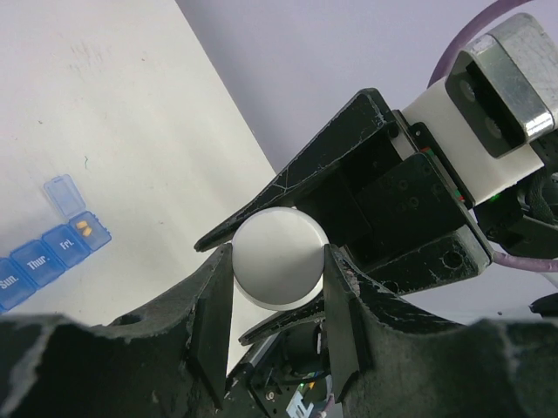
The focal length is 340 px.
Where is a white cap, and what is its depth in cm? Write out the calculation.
Location: (277, 246)
Opposite edges: (270, 309), (284, 207)
Span in the image = √((284 − 270)² + (309 − 207)²) = 103 px
Physical span ≈ 4.3 cm
Distance from the camera = focal length × physical span / span in the image = 340 × 4.3 / 103 = 14.2 cm
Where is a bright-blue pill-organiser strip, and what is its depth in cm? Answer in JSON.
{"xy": [39, 261], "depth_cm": 29.3}
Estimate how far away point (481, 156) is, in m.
0.153
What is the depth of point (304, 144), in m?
0.726
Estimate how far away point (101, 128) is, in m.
0.424
